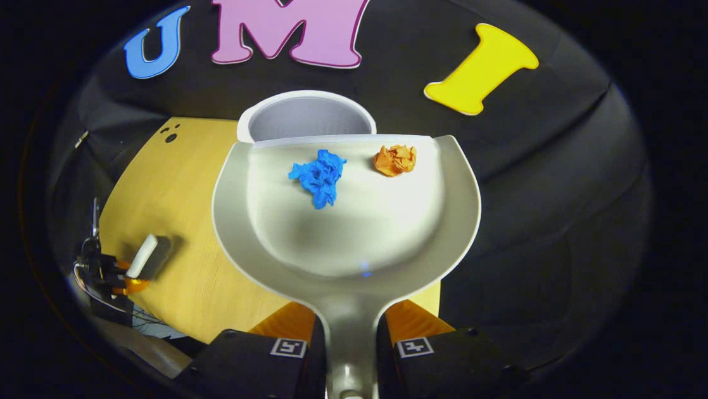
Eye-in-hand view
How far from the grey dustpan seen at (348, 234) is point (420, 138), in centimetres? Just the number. 12.6
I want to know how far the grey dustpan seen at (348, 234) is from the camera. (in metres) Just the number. 0.166
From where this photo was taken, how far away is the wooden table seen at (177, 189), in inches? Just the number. 16.9
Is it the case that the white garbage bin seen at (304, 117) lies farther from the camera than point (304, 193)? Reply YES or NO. YES
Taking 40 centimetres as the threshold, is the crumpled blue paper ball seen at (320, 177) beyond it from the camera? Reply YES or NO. NO
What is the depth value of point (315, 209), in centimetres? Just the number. 17.3
